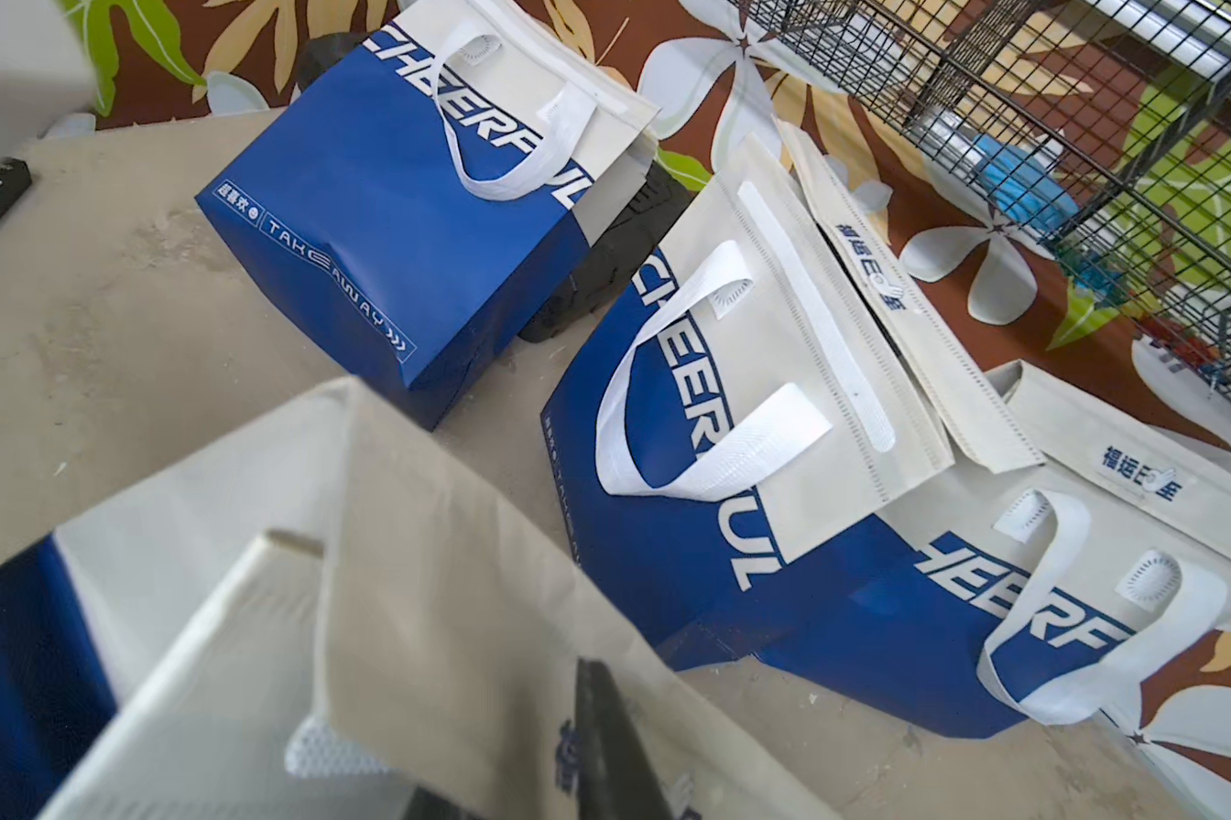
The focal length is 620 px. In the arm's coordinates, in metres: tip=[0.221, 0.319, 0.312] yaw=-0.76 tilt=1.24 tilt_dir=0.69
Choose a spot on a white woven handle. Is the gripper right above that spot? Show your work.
White woven handle: at (782, 425)
Spot straight below the gripper: (535, 703)
Error right in the picture ≈ 0.141 m
Error up in the picture ≈ 0.136 m
Picture right, in the arm's axes = (cos(yaw), sin(yaw)) = (cos(-0.76), sin(-0.76)) = (0.725, -0.689)
Picture up, in the arm's axes = (-sin(yaw), cos(yaw)) = (0.689, 0.725)
Move = error right · picture right + error up · picture up = 0.141 · (0.725, -0.689) + 0.136 · (0.689, 0.725) = (0.196, 0.001) m
Target = tip + move = (0.221, 0.319) + (0.196, 0.001) = (0.417, 0.320) m
Length of the move = √(0.196² + 0.001²) = 0.196 m
Lined up (within 0.02 m)? 0.196 ≥ 0.02, so no
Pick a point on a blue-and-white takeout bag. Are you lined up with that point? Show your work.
Blue-and-white takeout bag: at (434, 184)
Spot straight below the gripper: (535, 703)
Error right in the picture ≈ -0.022 m
Error up in the picture ≈ 0.324 m
Picture right, in the arm's axes = (cos(yaw), sin(yaw)) = (cos(-0.76), sin(-0.76)) = (0.725, -0.689)
Picture up, in the arm's axes = (-sin(yaw), cos(yaw)) = (0.689, 0.725)
Move = error right · picture right + error up · picture up = -0.022 · (0.725, -0.689) + 0.324 · (0.689, 0.725) = (0.207, 0.250) m
Target = tip + move = (0.221, 0.319) + (0.207, 0.250) = (0.428, 0.569) m
Length of the move = √(0.207² + 0.250²) = 0.325 m
Lined up (within 0.02 m)? 0.325 ≥ 0.02, so no
